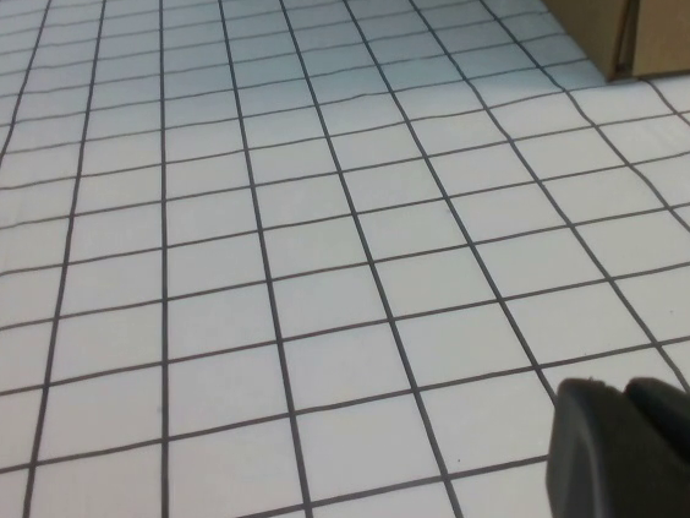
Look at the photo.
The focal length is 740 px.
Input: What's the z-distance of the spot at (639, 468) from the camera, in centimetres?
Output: Approximately 8.5 cm.
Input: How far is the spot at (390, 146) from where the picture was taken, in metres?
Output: I'd estimate 0.424 m.
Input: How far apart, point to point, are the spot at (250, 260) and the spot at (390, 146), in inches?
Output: That's roughly 4.7 in.
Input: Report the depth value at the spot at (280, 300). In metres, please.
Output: Somewhere near 0.330 m.
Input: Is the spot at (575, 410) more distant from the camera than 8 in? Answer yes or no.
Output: No
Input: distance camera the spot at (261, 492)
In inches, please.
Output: Roughly 10.1 in.
